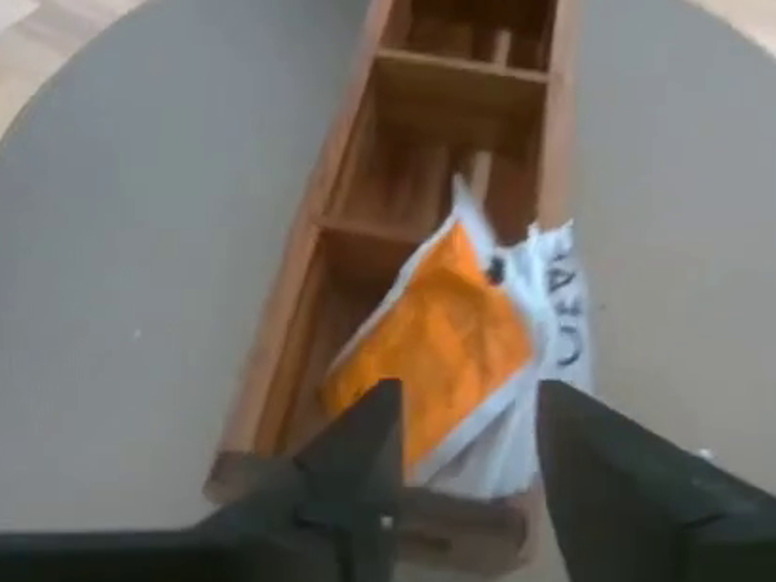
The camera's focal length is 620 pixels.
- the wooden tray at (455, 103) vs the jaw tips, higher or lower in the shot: higher
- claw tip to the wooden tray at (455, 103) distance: 15.4 cm
